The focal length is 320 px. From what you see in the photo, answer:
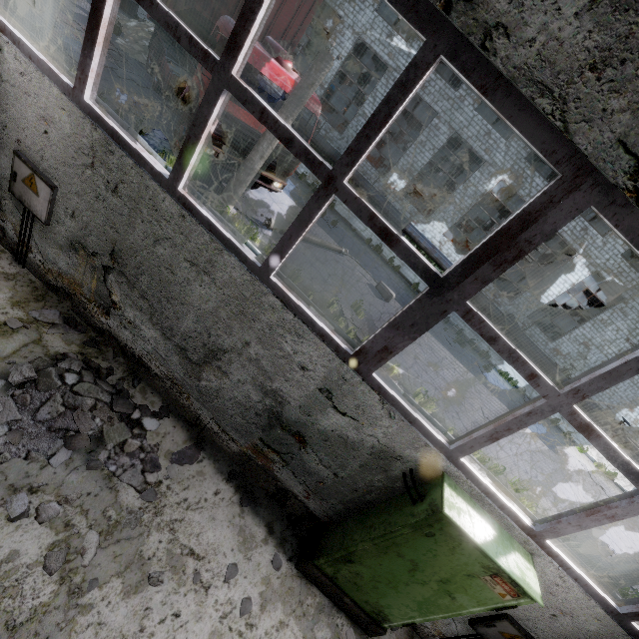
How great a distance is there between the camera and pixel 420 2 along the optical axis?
2127mm

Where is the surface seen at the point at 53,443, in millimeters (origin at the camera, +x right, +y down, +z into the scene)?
(-2951, 1378, 3543)

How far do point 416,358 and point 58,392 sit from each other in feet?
33.0

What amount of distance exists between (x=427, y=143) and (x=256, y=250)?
19.3 metres

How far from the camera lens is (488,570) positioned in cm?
318

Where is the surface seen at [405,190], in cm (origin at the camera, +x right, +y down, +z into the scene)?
(993, -1487, 3675)

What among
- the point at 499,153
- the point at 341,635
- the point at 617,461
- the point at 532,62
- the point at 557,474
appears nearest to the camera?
the point at 532,62

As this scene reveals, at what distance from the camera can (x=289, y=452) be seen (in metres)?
4.21

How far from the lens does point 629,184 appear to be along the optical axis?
2092mm

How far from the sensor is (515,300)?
2422 cm

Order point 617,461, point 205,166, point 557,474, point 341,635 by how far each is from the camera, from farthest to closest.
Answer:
point 557,474 → point 205,166 → point 341,635 → point 617,461

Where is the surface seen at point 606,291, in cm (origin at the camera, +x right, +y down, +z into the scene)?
(2288, -227, 2547)

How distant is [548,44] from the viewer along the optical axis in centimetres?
197

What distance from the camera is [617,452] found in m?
2.82

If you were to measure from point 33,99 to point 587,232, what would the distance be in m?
27.6

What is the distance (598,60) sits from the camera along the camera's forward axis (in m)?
1.93

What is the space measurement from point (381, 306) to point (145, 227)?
9.91 meters

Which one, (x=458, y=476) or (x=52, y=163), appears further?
(x=52, y=163)

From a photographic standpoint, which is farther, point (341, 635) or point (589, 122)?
point (341, 635)

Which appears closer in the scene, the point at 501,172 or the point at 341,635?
the point at 341,635

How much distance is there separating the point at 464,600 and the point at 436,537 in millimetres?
939

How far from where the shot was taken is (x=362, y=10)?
20719mm

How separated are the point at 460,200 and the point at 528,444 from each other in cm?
1703
